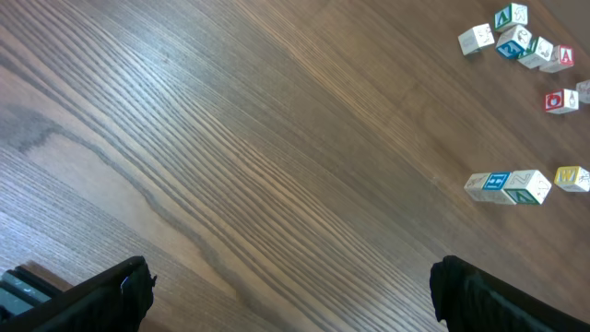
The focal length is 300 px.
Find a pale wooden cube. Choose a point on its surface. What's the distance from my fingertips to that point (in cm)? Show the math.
Where the fingertips would meet: at (292, 272), depth ≈ 9.5 cm
Pale wooden cube: at (536, 56), depth ≈ 45.8 cm
Ahead = object depth - fingertip depth = 45.8 - 9.5 = 36.3 cm
Right of the fingertips ≈ 37.2 cm
Down from the fingertips ≈ -20.4 cm
Distance = sqrt(ahead^2 + right^2 + down^2) = sqrt(36.3^2 + 37.2^2 + (-20.4)^2) = 55.8 cm
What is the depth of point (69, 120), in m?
0.306
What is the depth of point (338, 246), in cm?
37.1
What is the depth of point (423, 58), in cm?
43.2
